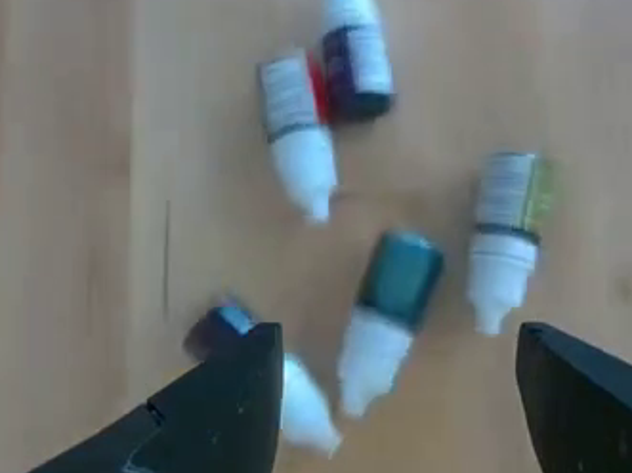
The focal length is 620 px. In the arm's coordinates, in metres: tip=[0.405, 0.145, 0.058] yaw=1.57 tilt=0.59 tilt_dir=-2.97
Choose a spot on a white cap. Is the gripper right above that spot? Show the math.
White cap: at (379, 340)
Spot straight below the gripper: (423, 371)
Gap right in the image ≈ -0.011 m
Gap up in the image ≈ 0.007 m
Image right, in the arm's axes = (cos(yaw), sin(yaw)) = (cos(1.57), sin(1.57)) = (0.001, 1.000)
Image up, in the arm's axes = (-sin(yaw), cos(yaw)) = (-1.000, 0.001)
Move = gap right * image right + gap up * image up = -0.011 * (0.001, 1.000) + 0.007 * (-1.000, 0.001) = (-0.007, -0.011) m
Goal = tip + move = (0.405, 0.145) + (-0.007, -0.011) = (0.398, 0.134) m
Length of the move = sqrt((-0.007)^2 + (-0.011)^2) = 0.013 m
Lined up (within 0.02 m)? 0.013 < 0.02, so yes
